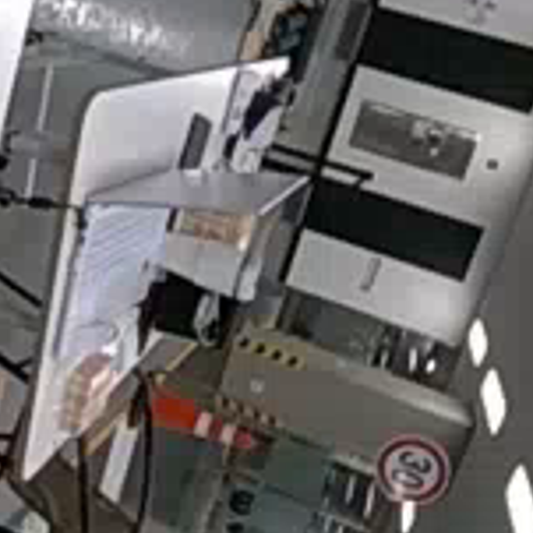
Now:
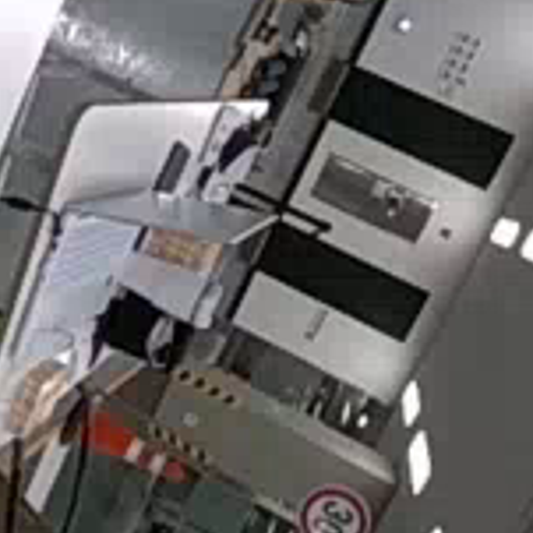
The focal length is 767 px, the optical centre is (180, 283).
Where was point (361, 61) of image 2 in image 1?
[384, 1]
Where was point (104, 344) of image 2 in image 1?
[150, 329]
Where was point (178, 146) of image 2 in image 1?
[197, 119]
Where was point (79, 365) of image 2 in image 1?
[127, 354]
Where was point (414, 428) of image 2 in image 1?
[484, 367]
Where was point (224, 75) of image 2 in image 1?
[242, 37]
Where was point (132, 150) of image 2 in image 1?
[148, 130]
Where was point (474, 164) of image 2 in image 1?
[515, 89]
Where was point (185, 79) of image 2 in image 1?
[201, 47]
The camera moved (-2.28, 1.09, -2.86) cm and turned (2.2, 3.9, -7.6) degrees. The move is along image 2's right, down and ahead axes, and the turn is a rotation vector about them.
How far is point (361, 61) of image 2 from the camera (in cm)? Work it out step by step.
Match in image 1: (384, 1)
Lens distortion: small
With the camera's turn undone = (384, 1) rotated by (-2.2, -3.9, 7.6) degrees = (359, 63)
Shift in x = 359 - 361 = -2 px, too small to triangulate
Estimated depth ≈ 976.4 cm
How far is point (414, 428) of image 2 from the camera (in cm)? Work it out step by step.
Match in image 1: (484, 367)
Lens distortion: small
With the camera's turn undone = (484, 367) rotated by (-2.2, -3.9, 7.6) degrees = (411, 430)
Shift in x = 411 - 414 = -3 px, too small to triangulate
Estimated depth ≈ 860.2 cm
